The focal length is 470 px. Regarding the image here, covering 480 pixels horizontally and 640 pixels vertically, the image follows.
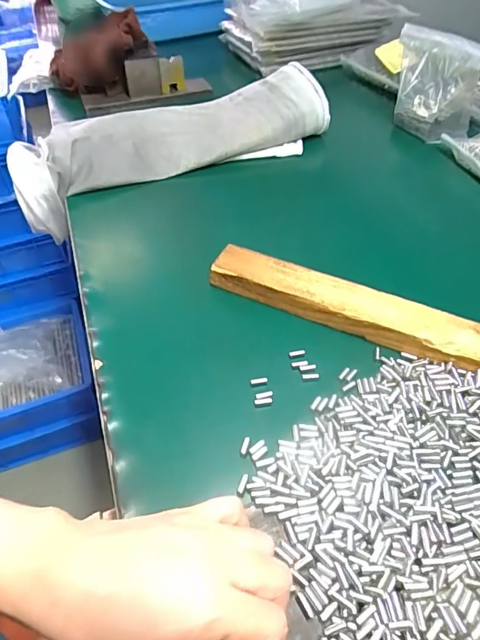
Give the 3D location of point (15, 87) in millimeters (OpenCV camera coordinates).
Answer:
(-386, -402, 808)

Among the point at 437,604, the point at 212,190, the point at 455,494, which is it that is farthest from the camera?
the point at 212,190

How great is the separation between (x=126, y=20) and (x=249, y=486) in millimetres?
693

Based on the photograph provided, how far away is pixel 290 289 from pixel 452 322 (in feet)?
0.442

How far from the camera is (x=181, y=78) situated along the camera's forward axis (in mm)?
751

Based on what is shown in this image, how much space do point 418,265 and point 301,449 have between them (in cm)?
46.8

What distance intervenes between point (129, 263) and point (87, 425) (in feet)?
2.015

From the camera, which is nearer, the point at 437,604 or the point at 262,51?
the point at 437,604

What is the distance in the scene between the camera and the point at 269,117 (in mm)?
619

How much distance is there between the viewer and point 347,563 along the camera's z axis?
0.891ft

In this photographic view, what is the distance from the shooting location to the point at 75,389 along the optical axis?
3.342 ft

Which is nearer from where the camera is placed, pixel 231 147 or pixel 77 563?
pixel 77 563

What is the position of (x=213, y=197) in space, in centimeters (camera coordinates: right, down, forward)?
(-3.5, -16.2, 61.9)

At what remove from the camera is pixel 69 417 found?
1.059 meters

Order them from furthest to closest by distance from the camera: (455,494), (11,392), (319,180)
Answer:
1. (11,392)
2. (319,180)
3. (455,494)

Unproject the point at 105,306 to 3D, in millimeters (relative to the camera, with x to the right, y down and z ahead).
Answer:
(-177, -18, 624)

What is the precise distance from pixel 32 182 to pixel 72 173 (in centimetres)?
4.7

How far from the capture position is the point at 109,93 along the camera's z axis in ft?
2.424

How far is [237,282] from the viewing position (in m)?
0.430

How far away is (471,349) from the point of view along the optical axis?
0.359 metres

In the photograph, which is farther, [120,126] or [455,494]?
[120,126]

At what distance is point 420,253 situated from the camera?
693 millimetres

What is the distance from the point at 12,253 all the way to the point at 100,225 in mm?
622
